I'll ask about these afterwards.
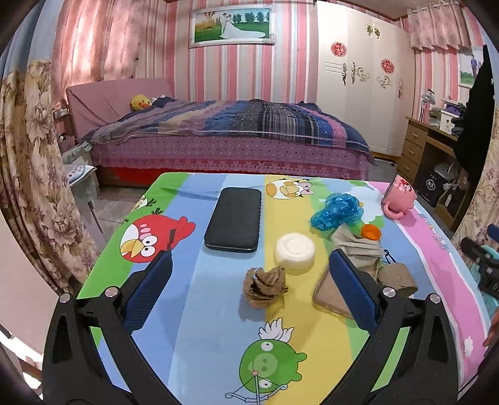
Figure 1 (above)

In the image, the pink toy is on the right.
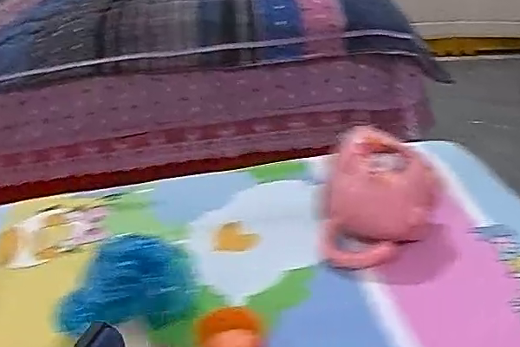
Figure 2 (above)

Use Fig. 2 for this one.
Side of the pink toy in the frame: right.
